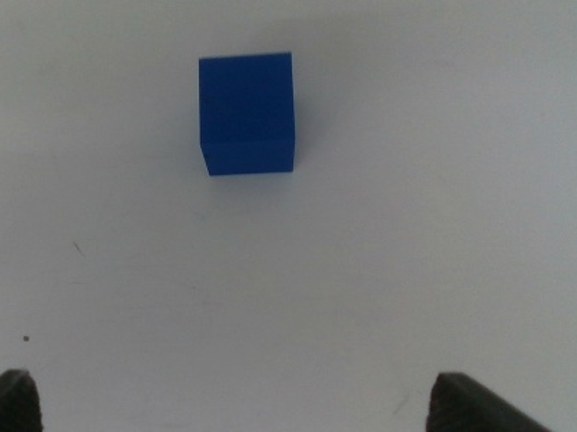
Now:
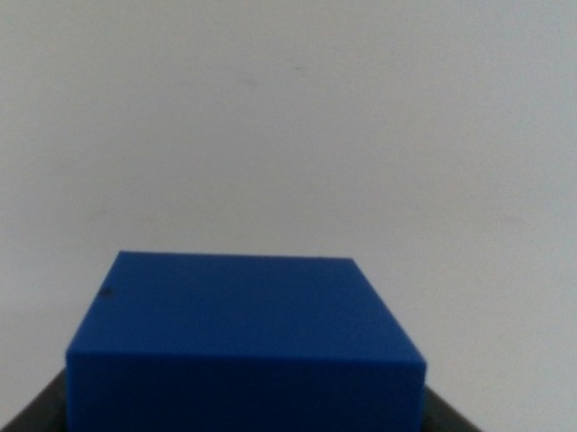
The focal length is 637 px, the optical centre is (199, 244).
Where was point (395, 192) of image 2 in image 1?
[323, 50]
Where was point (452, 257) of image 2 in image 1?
[378, 111]
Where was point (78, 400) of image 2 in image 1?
on the gripper
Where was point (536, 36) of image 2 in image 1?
out of view
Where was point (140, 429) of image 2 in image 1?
moved
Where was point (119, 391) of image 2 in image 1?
moved
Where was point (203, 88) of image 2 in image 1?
out of view
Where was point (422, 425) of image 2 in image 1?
on the gripper
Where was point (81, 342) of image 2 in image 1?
on the gripper
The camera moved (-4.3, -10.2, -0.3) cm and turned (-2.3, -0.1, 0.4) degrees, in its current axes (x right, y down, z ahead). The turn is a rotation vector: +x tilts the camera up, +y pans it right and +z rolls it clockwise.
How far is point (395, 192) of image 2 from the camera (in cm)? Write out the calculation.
Match in image 1: (323, 50)
Lens distortion: small
Corrected for the turn = (323, 50) rotated by (2.3, 0.1, -0.4) degrees = (324, 21)
Shift in y = 21 - 192 = -171 px
Pixels from centre = 21 - 244 = -223 px
Depth = (focal length · move down - pixels from centre · move ahead) / shift = (637 · (-10.2) - (-223) · (-0.3)) / (-171) = (-6497.4 - 66.9) / (-171) = -6564.3 / (-171) = 38.4 cm
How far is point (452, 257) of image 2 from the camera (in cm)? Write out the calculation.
Match in image 1: (378, 111)
Lens distortion: small
Corrected for the turn = (378, 111) rotated by (2.3, 0.1, -0.4) degrees = (380, 83)
Shift in y = 83 - 257 = -174 px
Pixels from centre = 83 - 244 = -161 px
Depth = (focal length · move down - pixels from centre · move ahead) / shift = (637 · (-10.2) - (-161) · (-0.3)) / (-174) = (-6497.4 - 48.3) / (-174) = -6545.7 / (-174) = 37.6 cm
